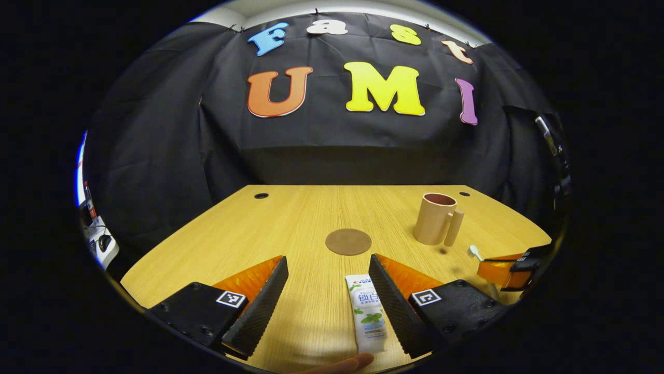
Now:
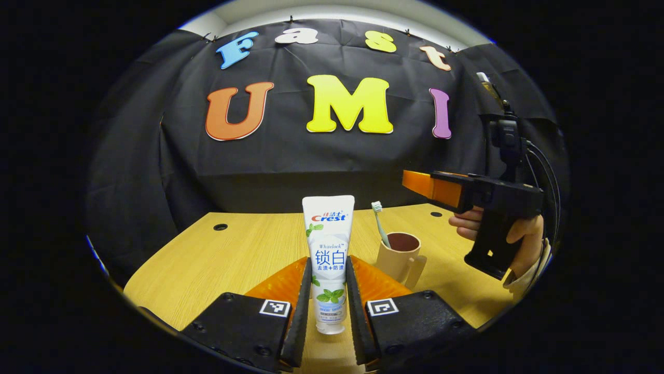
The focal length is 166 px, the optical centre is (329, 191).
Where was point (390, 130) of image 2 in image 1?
[422, 112]
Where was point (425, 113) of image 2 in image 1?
[453, 100]
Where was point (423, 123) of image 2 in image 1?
[451, 109]
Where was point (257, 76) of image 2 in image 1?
[295, 62]
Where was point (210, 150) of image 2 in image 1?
[253, 126]
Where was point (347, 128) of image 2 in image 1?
[383, 108]
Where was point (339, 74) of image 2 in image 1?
[372, 62]
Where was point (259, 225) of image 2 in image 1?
[301, 194]
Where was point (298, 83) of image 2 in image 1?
[335, 68]
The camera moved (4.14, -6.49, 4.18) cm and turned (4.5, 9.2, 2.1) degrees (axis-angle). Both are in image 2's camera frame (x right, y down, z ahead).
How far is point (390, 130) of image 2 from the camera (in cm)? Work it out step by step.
In image 1: (422, 112)
Lens distortion: too large to triangulate
Estimated depth ≈ 58.7 cm
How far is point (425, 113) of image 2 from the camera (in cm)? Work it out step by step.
In image 1: (453, 100)
Lens distortion: too large to triangulate
Estimated depth ≈ 58.4 cm
